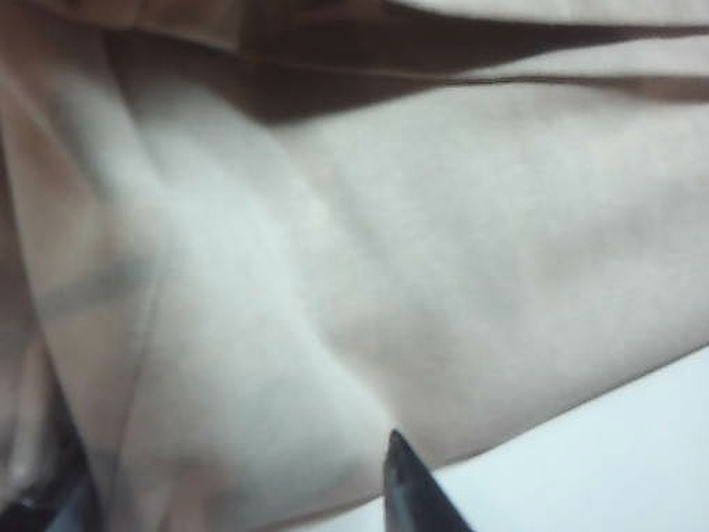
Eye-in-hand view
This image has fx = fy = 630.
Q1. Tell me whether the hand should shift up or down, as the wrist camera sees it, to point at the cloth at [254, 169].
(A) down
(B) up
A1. (B) up

